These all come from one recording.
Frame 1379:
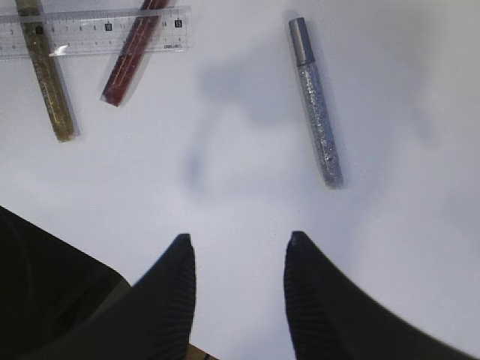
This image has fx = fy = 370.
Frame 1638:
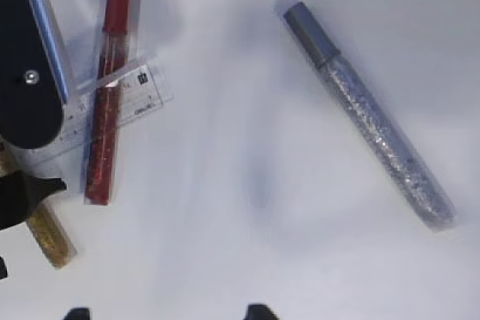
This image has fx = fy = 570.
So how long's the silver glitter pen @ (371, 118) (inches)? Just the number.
5.1
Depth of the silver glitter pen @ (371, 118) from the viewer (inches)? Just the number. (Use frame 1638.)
11.0
